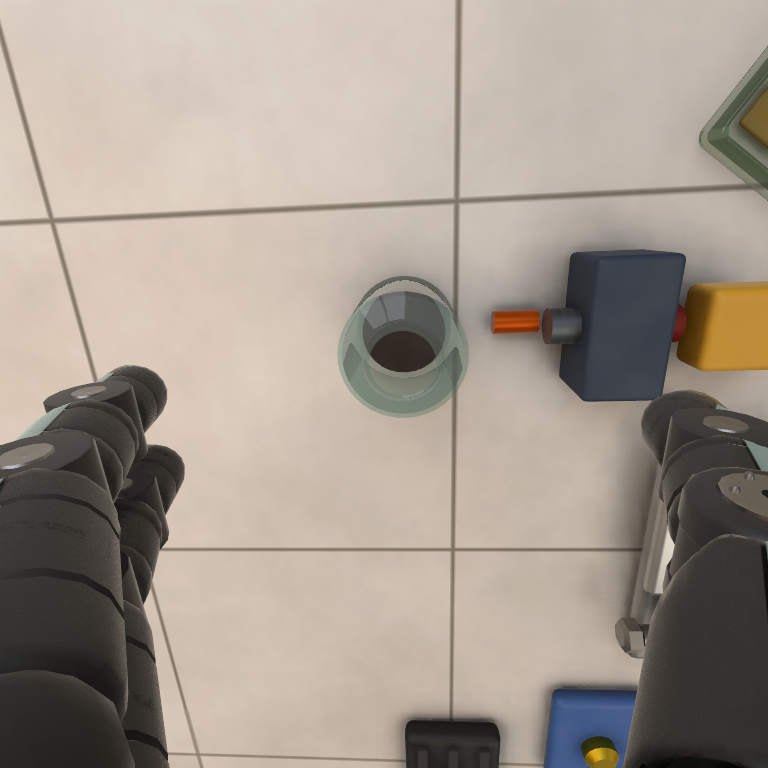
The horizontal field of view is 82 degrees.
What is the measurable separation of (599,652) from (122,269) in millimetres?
521

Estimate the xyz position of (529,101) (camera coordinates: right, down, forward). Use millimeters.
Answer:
(89, -172, 270)

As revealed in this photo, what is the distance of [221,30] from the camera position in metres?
0.267

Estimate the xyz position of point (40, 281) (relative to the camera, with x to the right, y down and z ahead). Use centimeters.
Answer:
(-25.1, -7.5, 32.4)

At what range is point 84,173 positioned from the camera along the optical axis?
0.976ft

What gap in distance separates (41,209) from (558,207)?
35.2 cm

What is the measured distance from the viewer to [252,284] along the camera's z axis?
0.317 m

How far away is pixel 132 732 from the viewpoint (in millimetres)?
69

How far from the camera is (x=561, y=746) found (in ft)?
1.423

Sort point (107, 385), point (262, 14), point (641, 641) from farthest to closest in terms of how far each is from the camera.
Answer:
1. point (641, 641)
2. point (262, 14)
3. point (107, 385)

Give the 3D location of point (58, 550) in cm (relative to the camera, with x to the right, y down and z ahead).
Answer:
(-4.5, 2.3, 6.1)

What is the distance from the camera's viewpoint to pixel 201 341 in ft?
1.092

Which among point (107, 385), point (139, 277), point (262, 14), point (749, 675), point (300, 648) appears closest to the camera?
point (749, 675)

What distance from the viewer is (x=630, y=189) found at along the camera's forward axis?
284 millimetres

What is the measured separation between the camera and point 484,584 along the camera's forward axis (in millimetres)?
395

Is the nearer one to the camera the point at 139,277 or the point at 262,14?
the point at 262,14

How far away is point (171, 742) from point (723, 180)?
2.370 ft

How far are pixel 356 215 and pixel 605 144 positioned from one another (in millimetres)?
162

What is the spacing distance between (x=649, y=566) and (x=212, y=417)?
359 millimetres

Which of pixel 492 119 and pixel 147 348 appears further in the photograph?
pixel 147 348

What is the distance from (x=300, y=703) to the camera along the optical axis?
0.459 metres

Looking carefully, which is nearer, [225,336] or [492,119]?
[492,119]

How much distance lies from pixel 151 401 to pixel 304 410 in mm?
208
